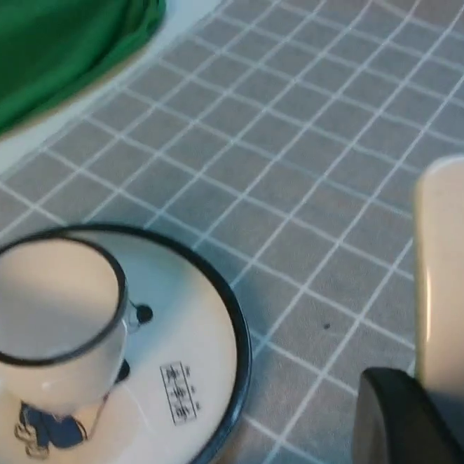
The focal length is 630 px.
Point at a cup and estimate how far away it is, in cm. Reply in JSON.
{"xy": [50, 316], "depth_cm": 31.4}
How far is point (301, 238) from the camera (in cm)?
43.4
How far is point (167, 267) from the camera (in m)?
0.398
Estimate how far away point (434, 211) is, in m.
0.103
